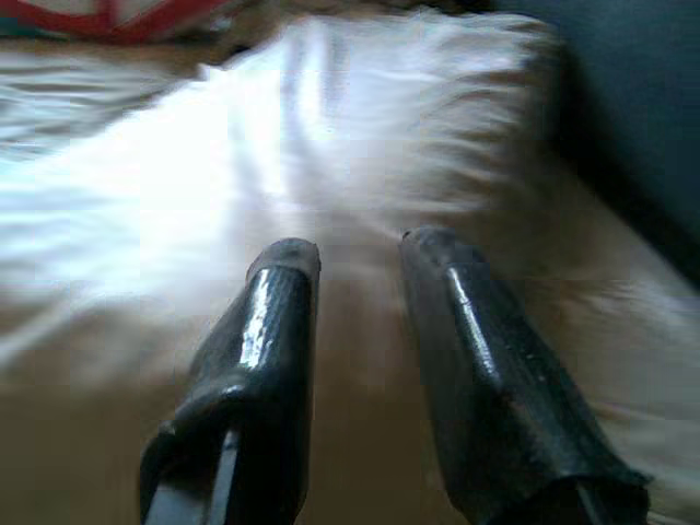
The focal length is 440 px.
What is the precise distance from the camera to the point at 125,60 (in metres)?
0.818

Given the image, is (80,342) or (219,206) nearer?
(80,342)

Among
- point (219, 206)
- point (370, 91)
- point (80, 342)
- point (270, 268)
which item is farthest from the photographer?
point (370, 91)

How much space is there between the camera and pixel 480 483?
0.061 meters

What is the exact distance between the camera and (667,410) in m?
0.271

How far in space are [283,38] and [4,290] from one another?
0.451 m

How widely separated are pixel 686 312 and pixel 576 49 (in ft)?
1.040

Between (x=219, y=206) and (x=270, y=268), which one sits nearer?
(x=270, y=268)

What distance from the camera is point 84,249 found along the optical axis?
23.1 cm

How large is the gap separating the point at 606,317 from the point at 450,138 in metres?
0.183

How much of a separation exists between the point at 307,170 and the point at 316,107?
11.0cm

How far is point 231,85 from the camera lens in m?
0.416

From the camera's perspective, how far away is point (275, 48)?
523mm

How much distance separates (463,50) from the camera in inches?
17.20

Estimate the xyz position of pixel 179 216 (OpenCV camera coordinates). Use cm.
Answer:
(-9.3, -2.3, 24.1)

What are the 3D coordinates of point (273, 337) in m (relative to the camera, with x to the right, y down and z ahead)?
(-0.010, 0.011, 0.061)

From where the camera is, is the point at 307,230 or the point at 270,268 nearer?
the point at 270,268

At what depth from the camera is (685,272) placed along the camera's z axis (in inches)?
14.71

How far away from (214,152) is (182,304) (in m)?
0.156

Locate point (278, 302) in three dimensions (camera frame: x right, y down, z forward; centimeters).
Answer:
(-1.1, 0.7, 6.7)

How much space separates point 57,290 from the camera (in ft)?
0.688

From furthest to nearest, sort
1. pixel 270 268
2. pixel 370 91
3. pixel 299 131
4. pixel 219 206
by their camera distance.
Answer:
pixel 370 91, pixel 299 131, pixel 219 206, pixel 270 268

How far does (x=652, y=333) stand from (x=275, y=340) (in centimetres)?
35.4
